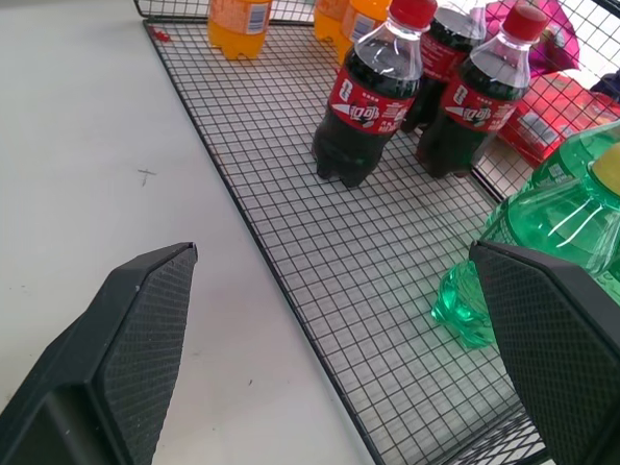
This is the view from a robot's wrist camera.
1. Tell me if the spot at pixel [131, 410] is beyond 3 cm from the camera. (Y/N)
Y
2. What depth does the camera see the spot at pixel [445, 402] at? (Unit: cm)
26.4 cm
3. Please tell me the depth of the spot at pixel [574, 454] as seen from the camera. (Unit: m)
0.067 m
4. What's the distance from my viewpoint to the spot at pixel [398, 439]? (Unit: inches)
9.5 in
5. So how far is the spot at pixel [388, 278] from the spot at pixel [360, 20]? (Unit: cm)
29.5 cm
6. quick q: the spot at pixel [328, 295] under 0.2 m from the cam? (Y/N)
N
